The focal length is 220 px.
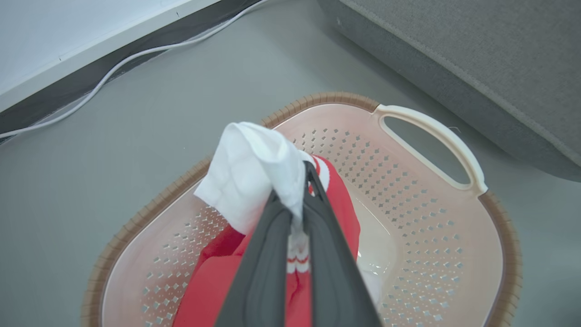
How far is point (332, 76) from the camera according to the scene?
0.381 meters

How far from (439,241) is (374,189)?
0.259ft

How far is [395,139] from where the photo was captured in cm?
20.1

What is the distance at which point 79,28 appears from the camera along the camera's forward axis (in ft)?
0.972

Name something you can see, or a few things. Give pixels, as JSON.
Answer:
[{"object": "white cable", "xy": [114, 68]}, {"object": "clothing", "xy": [245, 167]}]

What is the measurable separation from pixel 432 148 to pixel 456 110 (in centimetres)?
6.0

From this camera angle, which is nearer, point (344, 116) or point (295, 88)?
point (344, 116)

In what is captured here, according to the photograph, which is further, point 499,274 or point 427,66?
point 427,66

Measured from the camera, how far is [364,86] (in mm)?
373

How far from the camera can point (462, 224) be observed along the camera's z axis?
0.604 feet

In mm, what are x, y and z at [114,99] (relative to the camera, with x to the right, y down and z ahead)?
(-278, -93, 343)

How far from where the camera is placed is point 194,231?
20.0 centimetres

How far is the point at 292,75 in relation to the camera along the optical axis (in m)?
0.379

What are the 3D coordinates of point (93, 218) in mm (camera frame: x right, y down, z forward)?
(-247, 77, 270)

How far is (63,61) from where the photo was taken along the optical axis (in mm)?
300

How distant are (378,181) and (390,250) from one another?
8.6 centimetres

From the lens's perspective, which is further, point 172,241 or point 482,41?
point 482,41

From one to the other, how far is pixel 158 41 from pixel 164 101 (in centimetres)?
12.1
